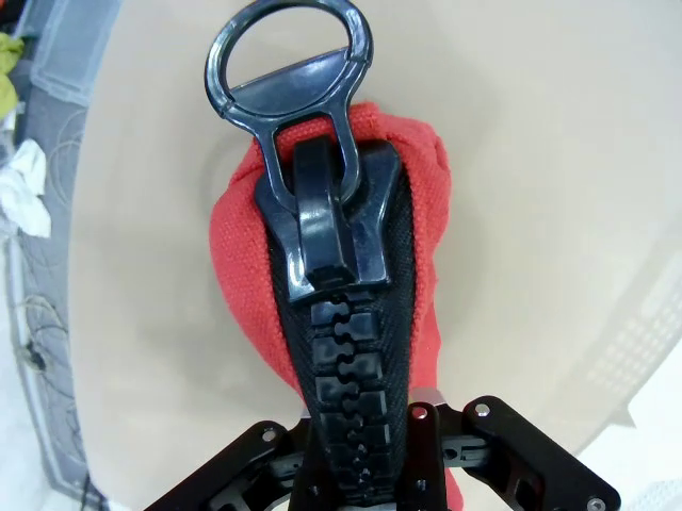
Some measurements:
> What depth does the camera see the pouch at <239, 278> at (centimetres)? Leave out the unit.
8.5
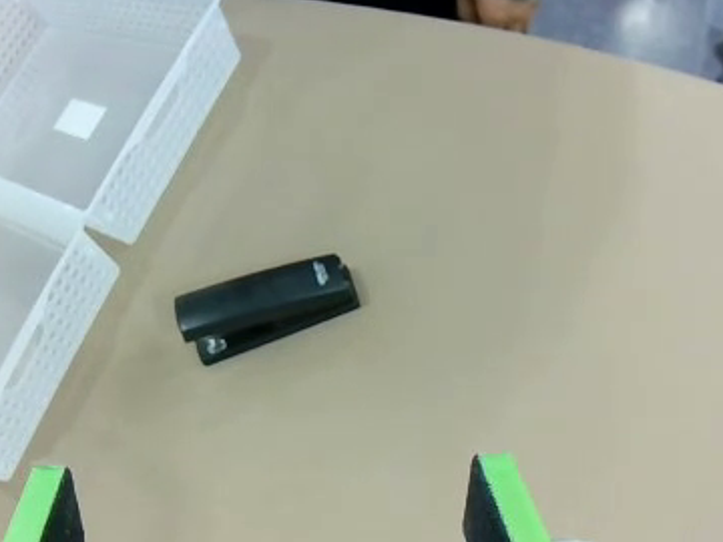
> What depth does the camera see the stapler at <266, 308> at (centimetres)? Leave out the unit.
45.9
